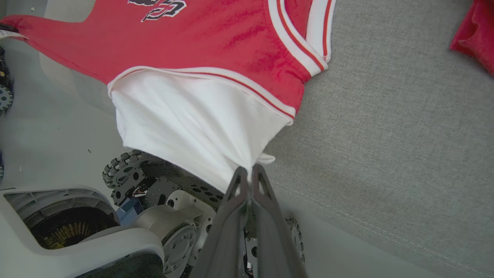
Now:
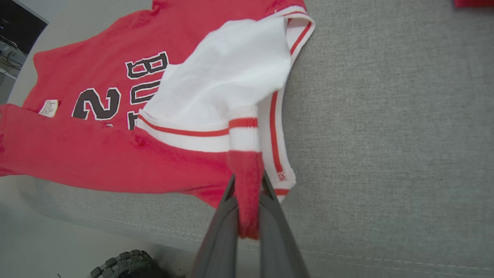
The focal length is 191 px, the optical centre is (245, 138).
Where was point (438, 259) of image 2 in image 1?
[321, 191]
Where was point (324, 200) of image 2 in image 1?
[275, 144]
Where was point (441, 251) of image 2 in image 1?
[324, 187]
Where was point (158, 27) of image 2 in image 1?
out of view
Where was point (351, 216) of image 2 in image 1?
[285, 156]
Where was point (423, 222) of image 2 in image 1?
[322, 170]
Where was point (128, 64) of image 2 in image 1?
out of view
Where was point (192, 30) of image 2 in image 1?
out of view
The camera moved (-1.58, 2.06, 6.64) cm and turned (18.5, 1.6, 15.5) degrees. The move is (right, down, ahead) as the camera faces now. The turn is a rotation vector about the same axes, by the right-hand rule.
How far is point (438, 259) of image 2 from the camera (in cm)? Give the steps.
In image 1: (321, 191)
Lens distortion: too large to triangulate
Depth by eye: about 9.3 cm
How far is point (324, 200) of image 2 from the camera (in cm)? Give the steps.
In image 1: (275, 144)
Lens distortion: small
Without the rotation = (275, 144) rotated by (-18.5, -1.6, -15.5) degrees = (280, 199)
Parallax in x = 280 - 324 = -44 px
Pixels from centre = 280 - 245 = 35 px
Depth = (focal length * move right - pixels from centre * move ahead) / parallax = (191 * (-1.58) - 35 * 6.64) / (-44) = (-301.78 - 232.4) / (-44) = -534.18 / (-44) = 12.1 cm
